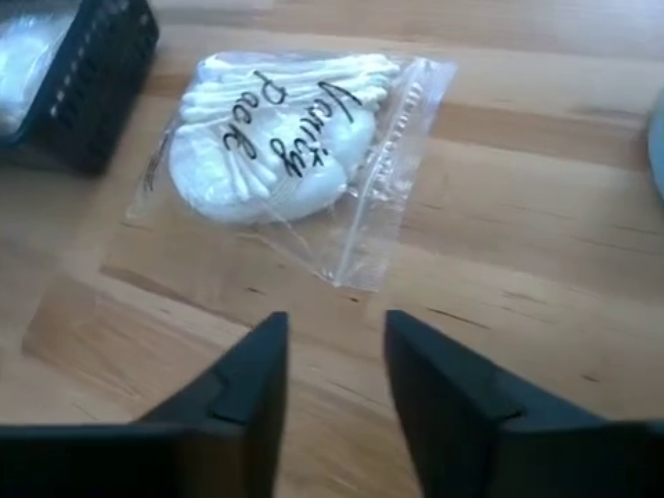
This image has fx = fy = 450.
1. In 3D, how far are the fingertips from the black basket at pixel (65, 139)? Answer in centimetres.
14.1
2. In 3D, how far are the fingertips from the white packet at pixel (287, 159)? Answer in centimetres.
6.7
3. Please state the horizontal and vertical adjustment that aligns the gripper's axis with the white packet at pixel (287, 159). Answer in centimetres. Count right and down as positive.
[-1.5, -3.0]
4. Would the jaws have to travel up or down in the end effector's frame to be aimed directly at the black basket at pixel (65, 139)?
up
